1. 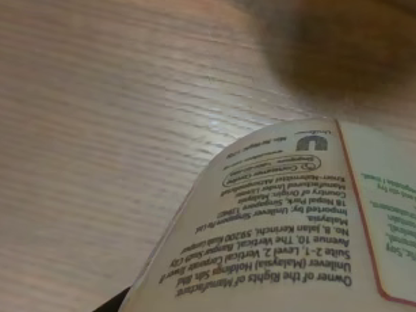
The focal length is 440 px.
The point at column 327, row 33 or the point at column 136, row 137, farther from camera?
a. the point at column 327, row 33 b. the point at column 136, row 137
b. the point at column 136, row 137
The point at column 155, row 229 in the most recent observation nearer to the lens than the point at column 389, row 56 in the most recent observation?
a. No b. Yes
a. No
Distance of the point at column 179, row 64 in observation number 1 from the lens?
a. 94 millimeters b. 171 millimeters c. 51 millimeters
b. 171 millimeters
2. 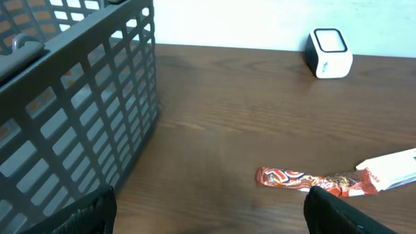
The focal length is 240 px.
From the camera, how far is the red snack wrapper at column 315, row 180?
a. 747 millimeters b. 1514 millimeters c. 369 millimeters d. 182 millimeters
c. 369 millimeters
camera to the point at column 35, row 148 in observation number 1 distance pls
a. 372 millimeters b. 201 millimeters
b. 201 millimeters
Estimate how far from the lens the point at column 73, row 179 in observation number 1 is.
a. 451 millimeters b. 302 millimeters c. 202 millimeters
c. 202 millimeters
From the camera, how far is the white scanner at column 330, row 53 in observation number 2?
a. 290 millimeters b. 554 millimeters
b. 554 millimeters
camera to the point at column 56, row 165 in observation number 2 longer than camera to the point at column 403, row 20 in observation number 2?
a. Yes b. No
b. No
